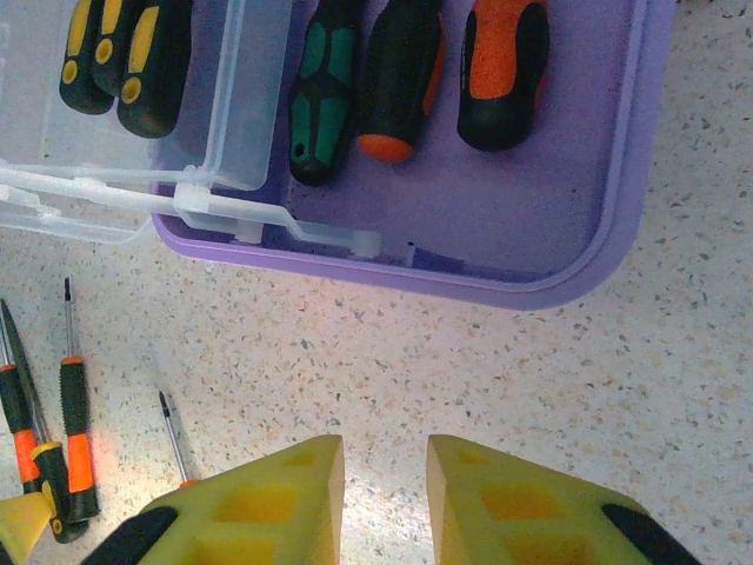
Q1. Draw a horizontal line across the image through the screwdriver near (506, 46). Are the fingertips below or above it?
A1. below

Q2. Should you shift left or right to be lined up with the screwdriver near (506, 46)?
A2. right

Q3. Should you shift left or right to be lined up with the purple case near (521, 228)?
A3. right

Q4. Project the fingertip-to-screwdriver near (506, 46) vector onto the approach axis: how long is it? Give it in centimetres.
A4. 10.4

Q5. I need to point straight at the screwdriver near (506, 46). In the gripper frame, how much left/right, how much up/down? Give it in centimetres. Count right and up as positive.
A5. (4.1, 7.7)

